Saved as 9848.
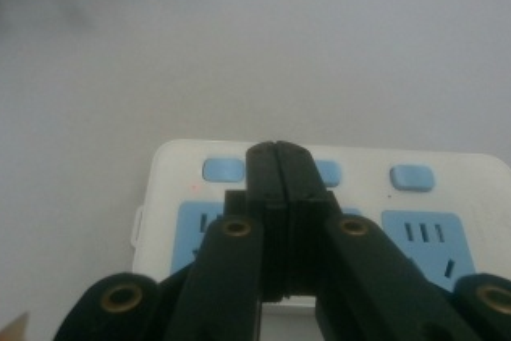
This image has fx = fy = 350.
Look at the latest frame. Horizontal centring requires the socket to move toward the left.
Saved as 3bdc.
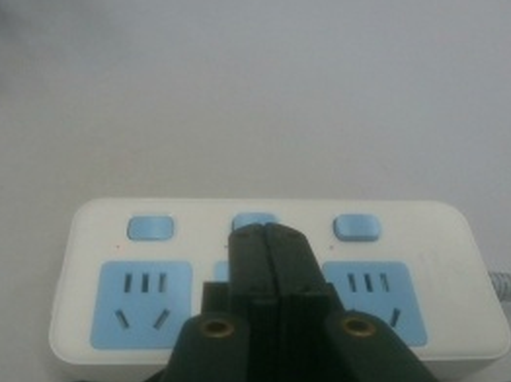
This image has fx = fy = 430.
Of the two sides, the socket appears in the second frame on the left.
